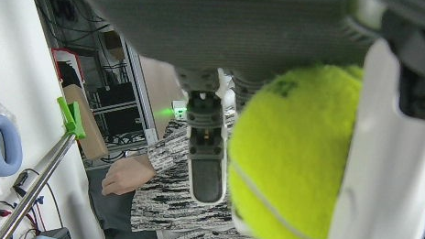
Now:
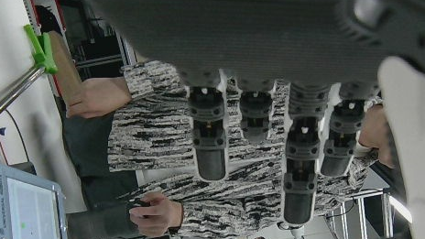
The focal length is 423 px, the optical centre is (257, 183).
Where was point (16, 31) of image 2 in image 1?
[51, 104]
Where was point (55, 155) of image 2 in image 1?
[82, 213]
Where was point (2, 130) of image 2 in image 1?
[40, 199]
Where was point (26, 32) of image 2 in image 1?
[58, 103]
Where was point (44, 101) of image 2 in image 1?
[73, 164]
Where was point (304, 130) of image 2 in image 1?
moved
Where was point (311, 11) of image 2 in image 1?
on the gripper
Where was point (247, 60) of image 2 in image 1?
on the gripper
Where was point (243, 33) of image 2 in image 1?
on the gripper
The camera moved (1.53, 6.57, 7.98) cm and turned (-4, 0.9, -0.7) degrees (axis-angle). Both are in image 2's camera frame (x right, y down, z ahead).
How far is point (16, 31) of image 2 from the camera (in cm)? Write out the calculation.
In image 1: (51, 104)
Lens distortion: small
Without the rotation = (51, 104) rotated by (4, -0.9, 0.7) degrees = (41, 70)
Disparity in y = 70 - 31 = 39 px
Pixels from centre = 70 - 183 = -113 px
Depth = (focal length × move down - pixels from centre × move ahead) / disparity = (423 × 6.57 - (-113) × 7.98) / 39 = (2779.11 - (-901.74)) / 39 = 3680.85 / 39 = 94.4 cm
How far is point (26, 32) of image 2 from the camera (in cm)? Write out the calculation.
In image 1: (58, 103)
Lens distortion: small
Without the rotation = (58, 103) rotated by (4, -0.9, 0.7) degrees = (48, 69)
Disparity in y = 69 - 32 = 37 px
Pixels from centre = 69 - 183 = -114 px
Depth = (focal length × move down - pixels from centre × move ahead) / disparity = (423 × 6.57 - (-114) × 7.98) / 37 = (2779.11 - (-909.72)) / 37 = 3688.83 / 37 = 99.7 cm
